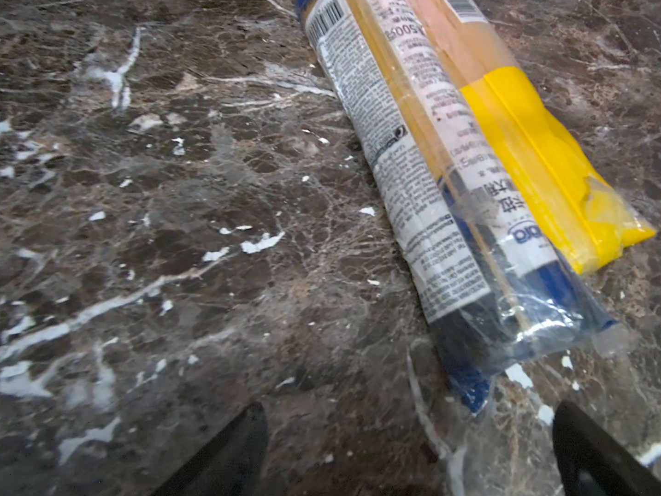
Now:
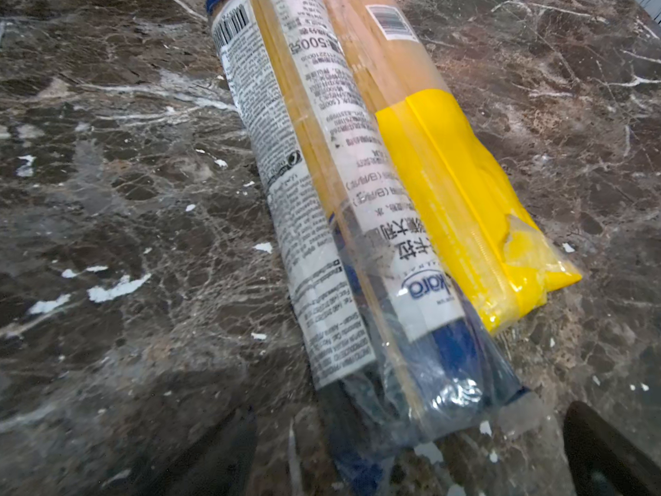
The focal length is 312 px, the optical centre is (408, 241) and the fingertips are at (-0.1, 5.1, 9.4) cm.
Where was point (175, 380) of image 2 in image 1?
[316, 314]
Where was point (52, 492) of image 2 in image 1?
[242, 389]
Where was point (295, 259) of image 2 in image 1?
[408, 216]
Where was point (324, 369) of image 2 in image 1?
[443, 302]
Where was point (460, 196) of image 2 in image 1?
[541, 162]
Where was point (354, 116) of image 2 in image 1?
[449, 93]
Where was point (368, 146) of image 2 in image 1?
[465, 119]
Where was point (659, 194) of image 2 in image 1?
out of view
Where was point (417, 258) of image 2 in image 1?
[517, 211]
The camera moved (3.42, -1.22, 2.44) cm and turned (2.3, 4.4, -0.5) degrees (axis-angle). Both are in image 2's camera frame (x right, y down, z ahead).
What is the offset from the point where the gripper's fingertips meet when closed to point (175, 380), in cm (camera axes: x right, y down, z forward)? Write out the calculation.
In image 1: (316, 314)
Lens distortion: small
Corrected for the turn = (316, 314) rotated by (-2.3, -4.4, 0.5) degrees = (287, 329)
Shift in x = 287 - 175 = 112 px
Pixels from centre = 287 - 408 = -121 px
Depth = (focal length · move right - pixels from centre · move ahead) / shift = (312 · 3.42 - (-121) · 2.44) / 112 = (1067.04 - (-295.24)) / 112 = 1362.28 / 112 = 12.2 cm
Right of the camera ≈ -9.1 cm
Down from the camera ≈ 5.1 cm
From the fingertips = (right, down, depth) - fingertips = (-9.1, 5.1, 12.2) - (-0.1, 5.1, 9.4) = (-9.0, 0.0, 2.8) cm
Is that point where the fingertips would close? no
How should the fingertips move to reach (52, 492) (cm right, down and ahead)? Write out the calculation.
In image 1: (242, 389)
Lens distortion: small
Corrected for the turn = (242, 389) rotated by (-2.3, -4.4, 0.5) degrees = (204, 410)
Shift in x = 204 - 52 = 152 px
Pixels from centre = 204 - 408 = -204 px
Depth = (focal length · move right - pixels from centre · move ahead) / shift = (312 · 3.42 - (-204) · 2.44) / 152 = (1067.04 - (-497.76)) / 152 = 1564.8 / 152 = 10.3 cm
Right of the camera ≈ -11.8 cm
Down from the camera ≈ 7.8 cm
From the fingertips = (right, down, depth) - fingertips = (-11.8, 7.8, 10.3) - (-0.1, 5.1, 9.4) = (-11.7, 2.7, 0.9) cm
Is that point where the fingertips would close? no
